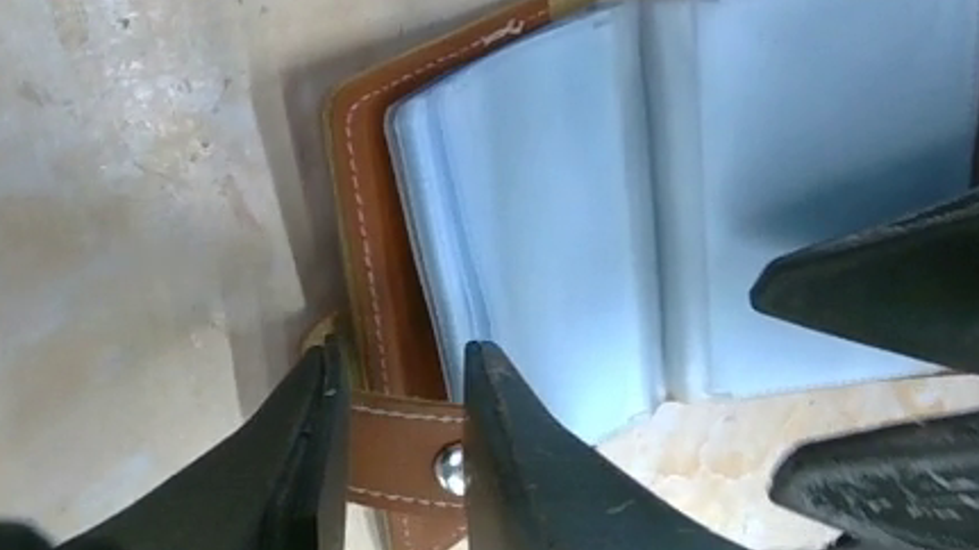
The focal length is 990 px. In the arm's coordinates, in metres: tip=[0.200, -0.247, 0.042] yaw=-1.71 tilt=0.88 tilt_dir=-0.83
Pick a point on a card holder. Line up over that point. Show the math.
Card holder: pixel (405, 430)
Going straight down, the gripper lands at: (297, 316)
Gap right in the picture ≈ 0.005 m
Gap up in the picture ≈ -0.014 m
Picture right, in the arm's axes = (cos(yaw), sin(yaw)) = (cos(-1.71), sin(-1.71)) = (-0.139, -0.990)
Picture up, in the arm's axes = (-sin(yaw), cos(yaw)) = (0.990, -0.139)
Move = gap right * picture right + gap up * picture up = 0.005 * (-0.139, -0.990) + (-0.014) * (0.990, -0.139) = (-0.015, -0.003) m
New position = tip + move = (0.200, -0.247) + (-0.015, -0.003) = (0.185, -0.250) m
Distance to move = sqrt((-0.015)^2 + (-0.003)^2) = 0.015 m
Lined up to begin with (within 0.02 m)? 0.015 < 0.02, so yes
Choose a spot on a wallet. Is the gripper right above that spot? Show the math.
Wallet: pixel (698, 112)
Going straight down, the gripper lands at: (297, 316)
Gap right in the picture ≈ 0.079 m
Gap up in the picture ≈ 0.033 m
Picture right, in the arm's axes = (cos(yaw), sin(yaw)) = (cos(-1.71), sin(-1.71)) = (-0.139, -0.990)
Picture up, in the arm's axes = (-sin(yaw), cos(yaw)) = (0.990, -0.139)
Move = gap right * picture right + gap up * picture up = 0.079 * (-0.139, -0.990) + 0.033 * (0.990, -0.139) = (0.022, -0.083) m
New position = tip + move = (0.200, -0.247) + (0.022, -0.083) = (0.222, -0.330) m
Distance to move = sqrt(0.022^2 + (-0.083)^2) = 0.086 m
Lined up (within 0.02 m)? 0.086 >= 0.02, so no
